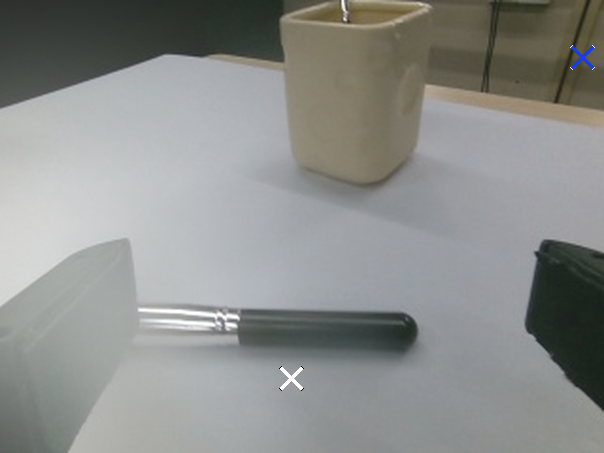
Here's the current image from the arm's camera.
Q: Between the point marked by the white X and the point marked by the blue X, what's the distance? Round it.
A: Roughly 146 centimeters.
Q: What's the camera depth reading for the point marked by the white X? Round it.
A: 18 centimeters, roughly.
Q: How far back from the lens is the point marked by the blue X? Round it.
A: 123 centimeters, roughly.
